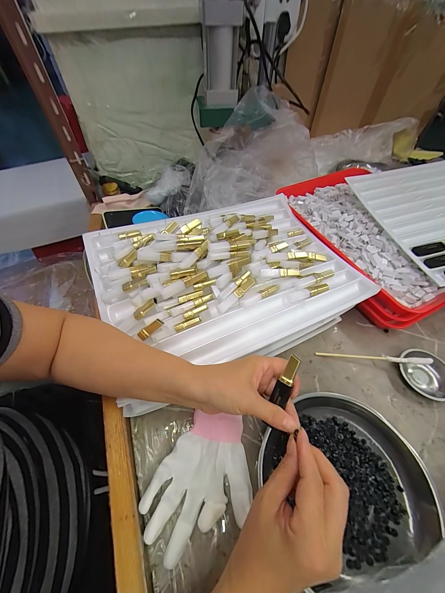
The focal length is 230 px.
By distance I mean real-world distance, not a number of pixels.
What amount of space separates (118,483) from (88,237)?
1.235 ft

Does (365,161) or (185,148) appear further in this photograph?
(365,161)

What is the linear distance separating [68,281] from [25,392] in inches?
18.32

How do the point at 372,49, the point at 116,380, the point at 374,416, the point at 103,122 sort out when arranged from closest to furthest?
1. the point at 116,380
2. the point at 374,416
3. the point at 103,122
4. the point at 372,49

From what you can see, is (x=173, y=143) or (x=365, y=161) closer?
(x=173, y=143)

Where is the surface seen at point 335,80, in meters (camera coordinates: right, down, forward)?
(0.328, -0.628, 0.661)

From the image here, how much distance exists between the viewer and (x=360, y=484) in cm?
29.1

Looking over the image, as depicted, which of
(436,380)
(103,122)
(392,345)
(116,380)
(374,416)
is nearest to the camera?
(116,380)

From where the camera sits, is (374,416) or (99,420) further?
(99,420)

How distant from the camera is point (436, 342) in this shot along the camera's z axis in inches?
16.29

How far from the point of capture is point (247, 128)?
52.1 cm

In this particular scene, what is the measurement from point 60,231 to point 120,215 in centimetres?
37.1

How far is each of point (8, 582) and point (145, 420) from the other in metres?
0.17

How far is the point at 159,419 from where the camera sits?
335mm

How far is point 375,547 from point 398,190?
63.2 cm

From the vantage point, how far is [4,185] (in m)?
0.89

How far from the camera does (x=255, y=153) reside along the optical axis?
0.57 meters

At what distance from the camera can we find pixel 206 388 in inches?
9.34

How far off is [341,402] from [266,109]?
0.58m

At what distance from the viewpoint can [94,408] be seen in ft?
1.27

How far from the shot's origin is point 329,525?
6.81 inches

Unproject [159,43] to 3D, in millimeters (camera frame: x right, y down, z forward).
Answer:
(-130, -522, 468)

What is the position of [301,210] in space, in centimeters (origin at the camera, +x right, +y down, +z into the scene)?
(18.7, -20.4, 53.8)
